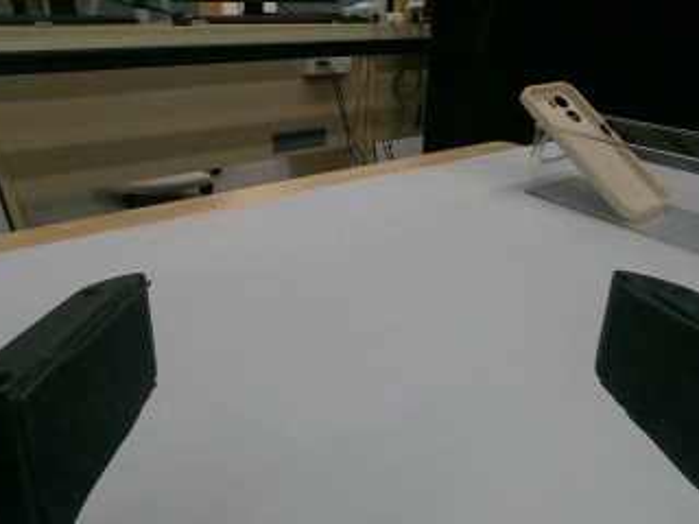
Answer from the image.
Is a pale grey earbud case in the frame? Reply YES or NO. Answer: NO
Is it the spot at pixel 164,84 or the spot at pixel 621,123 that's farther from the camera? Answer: The spot at pixel 164,84
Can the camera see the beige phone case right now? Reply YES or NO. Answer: YES
